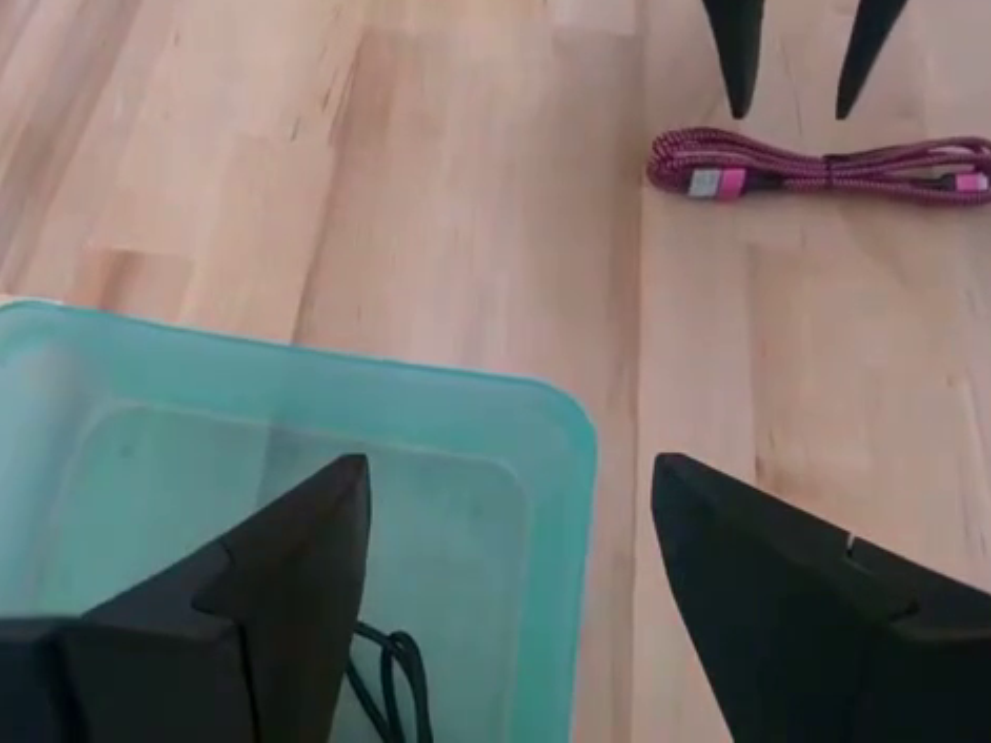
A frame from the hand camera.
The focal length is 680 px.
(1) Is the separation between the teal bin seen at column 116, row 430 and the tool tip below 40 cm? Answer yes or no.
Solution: Yes.
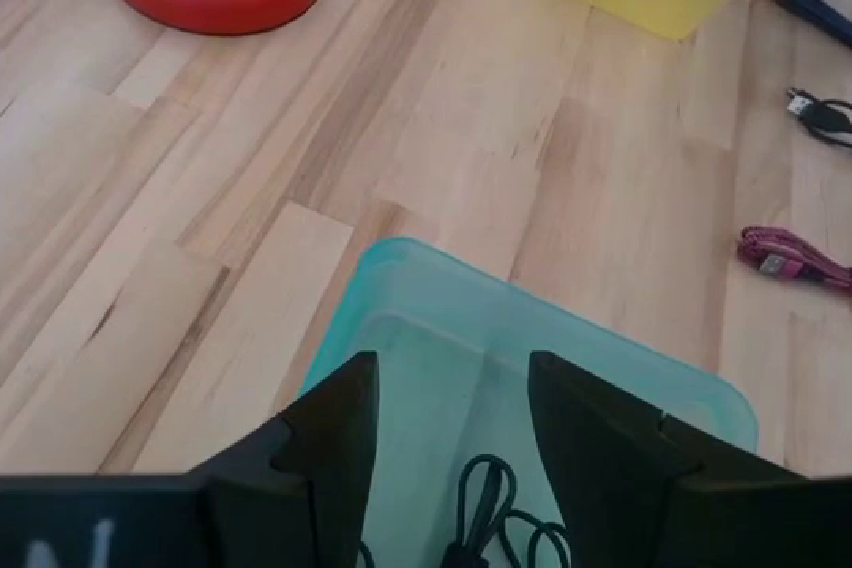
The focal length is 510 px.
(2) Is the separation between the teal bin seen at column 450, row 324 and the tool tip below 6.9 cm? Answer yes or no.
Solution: No.
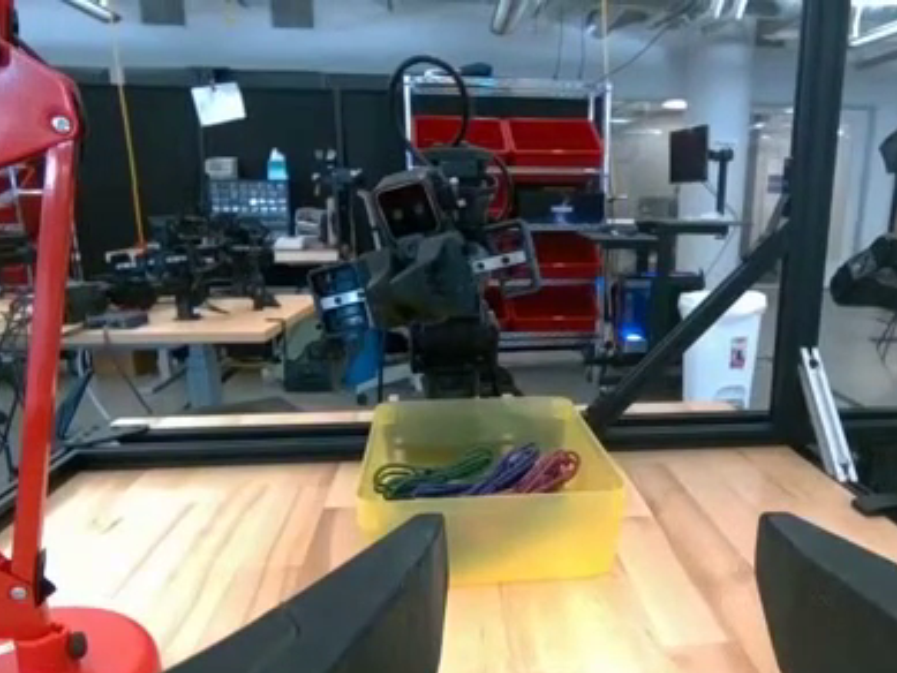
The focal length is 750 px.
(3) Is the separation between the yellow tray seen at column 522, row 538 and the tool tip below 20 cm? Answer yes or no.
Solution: No.
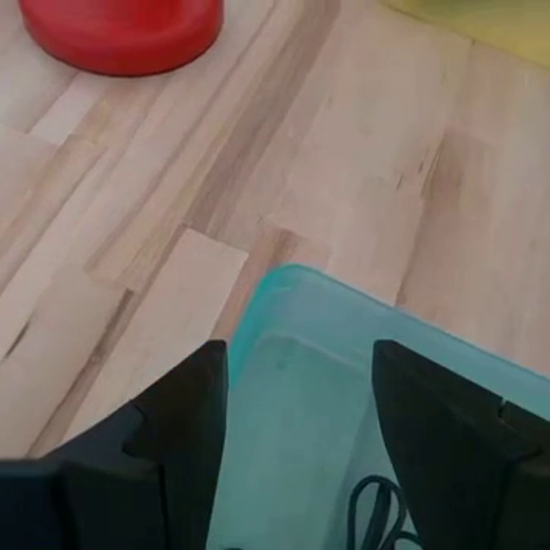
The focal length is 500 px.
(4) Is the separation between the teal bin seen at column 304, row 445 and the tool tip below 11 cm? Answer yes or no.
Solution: No.
